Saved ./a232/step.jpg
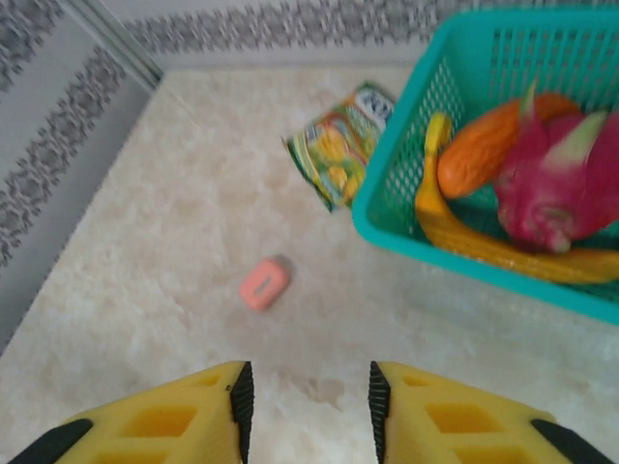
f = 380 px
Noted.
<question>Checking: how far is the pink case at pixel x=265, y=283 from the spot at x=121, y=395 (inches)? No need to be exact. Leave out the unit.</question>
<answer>9</answer>
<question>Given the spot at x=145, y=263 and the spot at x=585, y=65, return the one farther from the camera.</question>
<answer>spot at x=145, y=263</answer>
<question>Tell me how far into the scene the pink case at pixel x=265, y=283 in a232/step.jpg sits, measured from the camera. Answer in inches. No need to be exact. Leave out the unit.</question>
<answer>17</answer>
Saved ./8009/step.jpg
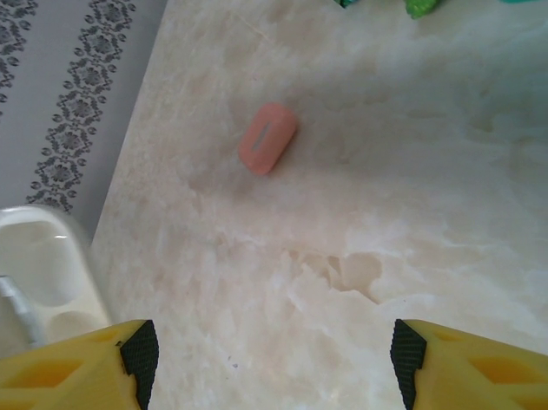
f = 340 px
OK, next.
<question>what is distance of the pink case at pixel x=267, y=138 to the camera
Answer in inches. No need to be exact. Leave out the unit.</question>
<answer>11</answer>
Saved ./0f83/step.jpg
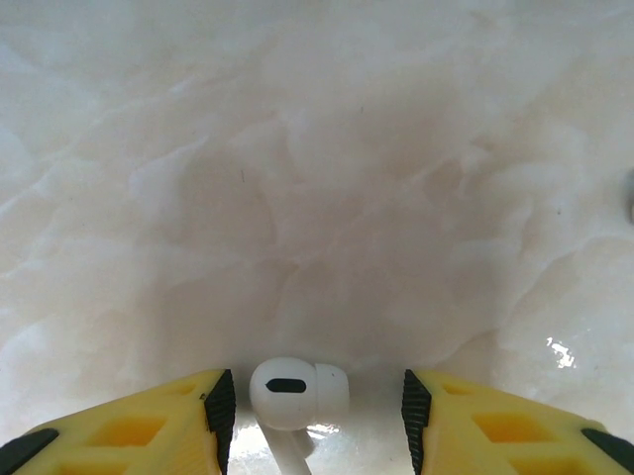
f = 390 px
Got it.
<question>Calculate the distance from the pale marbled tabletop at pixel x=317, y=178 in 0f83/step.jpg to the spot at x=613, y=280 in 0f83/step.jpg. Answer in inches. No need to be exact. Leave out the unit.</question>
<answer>3</answer>
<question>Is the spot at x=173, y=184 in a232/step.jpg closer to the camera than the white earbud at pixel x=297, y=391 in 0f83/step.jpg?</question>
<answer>no</answer>
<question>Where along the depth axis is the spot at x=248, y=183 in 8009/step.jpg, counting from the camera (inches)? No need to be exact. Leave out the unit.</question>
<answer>12</answer>
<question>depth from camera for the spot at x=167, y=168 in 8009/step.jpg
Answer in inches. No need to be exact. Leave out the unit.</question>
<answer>17</answer>
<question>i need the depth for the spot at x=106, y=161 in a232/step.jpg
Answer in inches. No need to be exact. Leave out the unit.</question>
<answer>29</answer>
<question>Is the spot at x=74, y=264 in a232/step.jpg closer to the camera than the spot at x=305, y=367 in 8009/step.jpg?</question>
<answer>no</answer>
